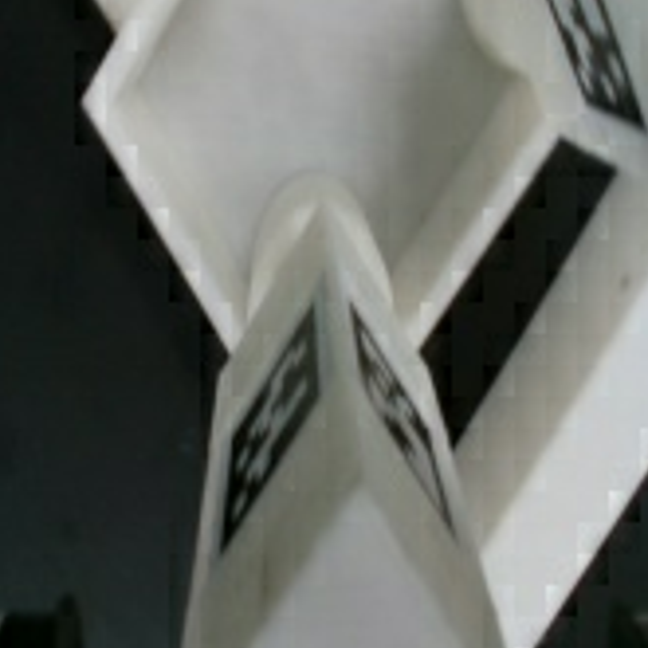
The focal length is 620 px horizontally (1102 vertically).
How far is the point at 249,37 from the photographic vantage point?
15.2 cm

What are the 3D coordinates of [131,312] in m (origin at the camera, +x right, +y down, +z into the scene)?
(-0.050, -0.002, 0.161)

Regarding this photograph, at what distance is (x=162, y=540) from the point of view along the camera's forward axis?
172 millimetres

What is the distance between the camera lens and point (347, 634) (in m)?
0.066

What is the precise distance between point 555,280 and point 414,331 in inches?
1.73

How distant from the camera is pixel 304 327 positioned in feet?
0.317

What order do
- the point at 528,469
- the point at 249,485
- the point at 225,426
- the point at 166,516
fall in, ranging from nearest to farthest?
the point at 249,485 → the point at 225,426 → the point at 528,469 → the point at 166,516

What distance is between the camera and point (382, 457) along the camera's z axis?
0.242 feet

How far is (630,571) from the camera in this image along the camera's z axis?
0.612 ft

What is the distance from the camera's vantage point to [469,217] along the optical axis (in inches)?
5.76

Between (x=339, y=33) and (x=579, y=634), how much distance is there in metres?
0.123

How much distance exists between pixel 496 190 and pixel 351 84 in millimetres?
39

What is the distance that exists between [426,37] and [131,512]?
0.106 m

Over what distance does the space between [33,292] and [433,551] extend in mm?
122

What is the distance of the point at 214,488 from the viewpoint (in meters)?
0.099

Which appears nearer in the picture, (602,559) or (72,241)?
(72,241)

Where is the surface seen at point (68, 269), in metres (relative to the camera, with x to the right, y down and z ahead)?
(-0.066, -0.008, 0.157)

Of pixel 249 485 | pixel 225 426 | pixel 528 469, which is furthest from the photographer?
pixel 528 469

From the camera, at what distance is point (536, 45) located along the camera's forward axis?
0.424 feet

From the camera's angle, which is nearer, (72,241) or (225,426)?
(225,426)

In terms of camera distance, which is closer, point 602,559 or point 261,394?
point 261,394

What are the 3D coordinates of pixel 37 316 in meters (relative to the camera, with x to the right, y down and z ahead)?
(-0.074, -0.001, 0.159)
